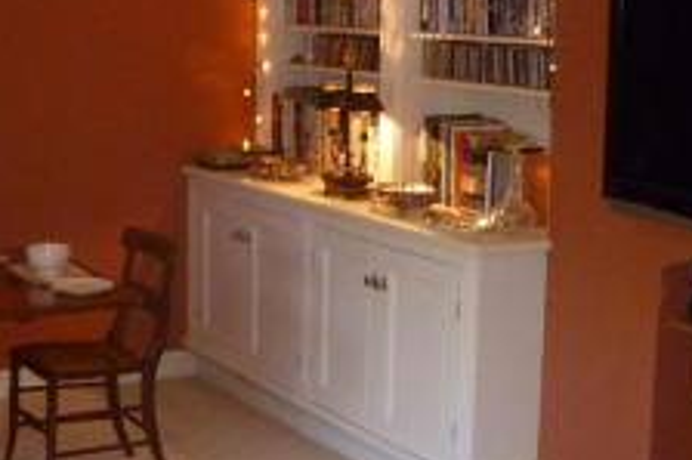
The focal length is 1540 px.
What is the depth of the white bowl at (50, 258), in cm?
489.1
